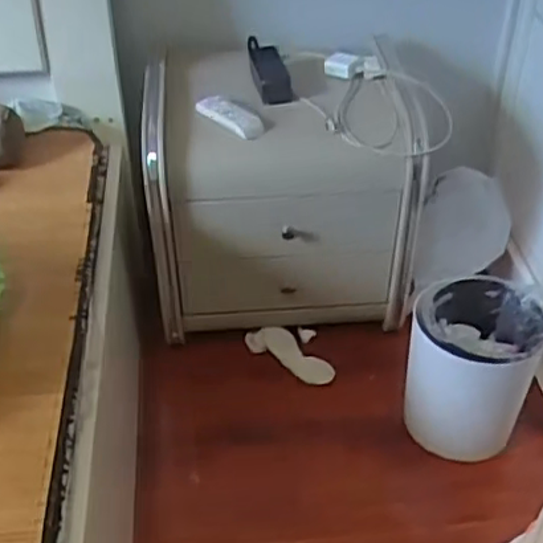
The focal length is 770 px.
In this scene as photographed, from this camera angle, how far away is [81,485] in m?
0.893

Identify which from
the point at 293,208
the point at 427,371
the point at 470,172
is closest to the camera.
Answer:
the point at 427,371

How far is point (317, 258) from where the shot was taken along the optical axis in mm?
1431

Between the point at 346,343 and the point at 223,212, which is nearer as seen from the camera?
the point at 223,212

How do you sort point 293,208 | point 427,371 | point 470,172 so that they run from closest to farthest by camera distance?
point 427,371 < point 293,208 < point 470,172

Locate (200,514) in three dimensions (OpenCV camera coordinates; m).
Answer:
(-0.118, 0.403, 1.258)

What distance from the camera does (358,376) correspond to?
1475 mm

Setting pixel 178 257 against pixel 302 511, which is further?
pixel 178 257

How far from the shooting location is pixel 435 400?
1.195 metres

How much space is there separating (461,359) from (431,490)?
292mm

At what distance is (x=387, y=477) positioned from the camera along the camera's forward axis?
132.6 centimetres

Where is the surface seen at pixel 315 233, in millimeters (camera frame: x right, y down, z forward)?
(81, -69, 1399)

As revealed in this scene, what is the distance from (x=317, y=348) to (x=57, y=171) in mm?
614

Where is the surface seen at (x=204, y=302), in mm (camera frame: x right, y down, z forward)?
(-128, 60, 1468)

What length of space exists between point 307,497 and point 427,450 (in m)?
0.239

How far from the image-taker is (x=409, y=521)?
49.36 inches

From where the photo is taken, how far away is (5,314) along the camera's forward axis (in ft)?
3.285

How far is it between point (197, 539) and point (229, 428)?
0.297m

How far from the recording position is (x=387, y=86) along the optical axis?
1442 mm

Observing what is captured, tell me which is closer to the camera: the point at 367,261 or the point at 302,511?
the point at 302,511

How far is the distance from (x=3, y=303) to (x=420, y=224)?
80.9 centimetres

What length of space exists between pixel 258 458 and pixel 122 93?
78.6 cm

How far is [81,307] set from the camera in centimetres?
105.5
